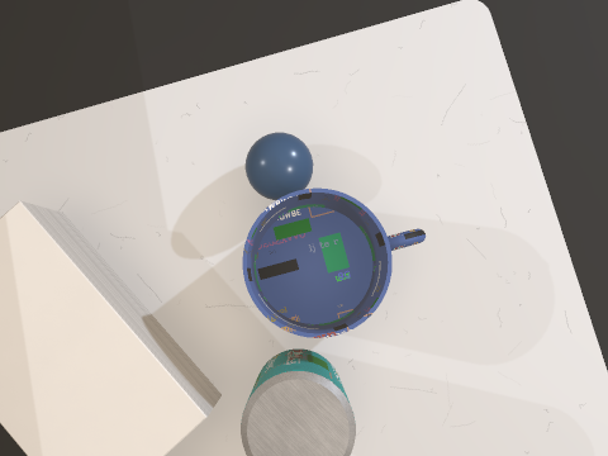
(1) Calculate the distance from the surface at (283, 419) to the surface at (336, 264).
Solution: ~15.0 cm
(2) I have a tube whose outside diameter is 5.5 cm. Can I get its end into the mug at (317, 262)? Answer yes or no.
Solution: yes
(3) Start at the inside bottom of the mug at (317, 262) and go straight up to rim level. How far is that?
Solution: ~7.9 cm
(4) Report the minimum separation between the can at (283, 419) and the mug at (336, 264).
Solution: ~1.7 cm
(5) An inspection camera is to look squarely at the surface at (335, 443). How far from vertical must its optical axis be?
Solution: ~0°
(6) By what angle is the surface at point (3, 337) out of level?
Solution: ~0°
